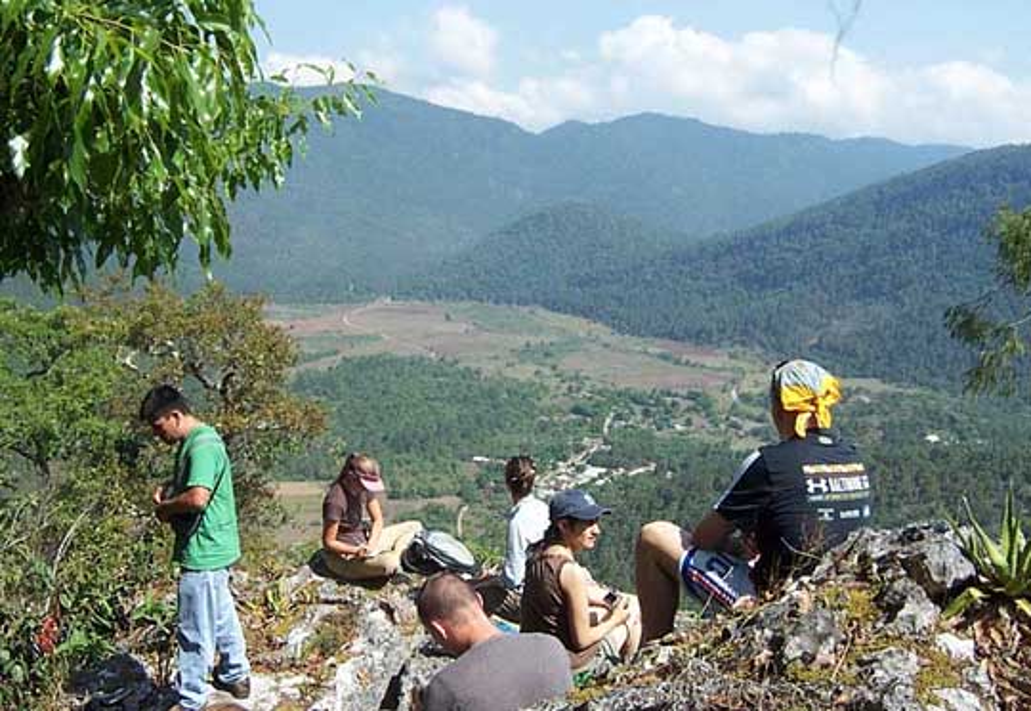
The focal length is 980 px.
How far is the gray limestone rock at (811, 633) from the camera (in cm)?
277.9
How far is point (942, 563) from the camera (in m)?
3.045
